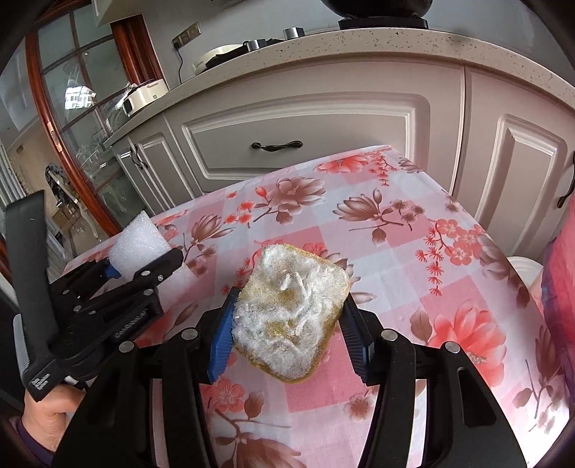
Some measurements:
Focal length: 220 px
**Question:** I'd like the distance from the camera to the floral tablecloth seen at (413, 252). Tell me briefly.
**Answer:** Around 0.178 meters.

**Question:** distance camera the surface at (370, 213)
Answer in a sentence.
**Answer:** The surface at (370, 213) sits about 0.226 meters away.

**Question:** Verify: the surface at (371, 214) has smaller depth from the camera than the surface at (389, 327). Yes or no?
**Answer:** No

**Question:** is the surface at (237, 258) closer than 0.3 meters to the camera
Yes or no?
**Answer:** Yes

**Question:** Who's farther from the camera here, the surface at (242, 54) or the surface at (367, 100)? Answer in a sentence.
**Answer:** The surface at (242, 54) is the more distant one.

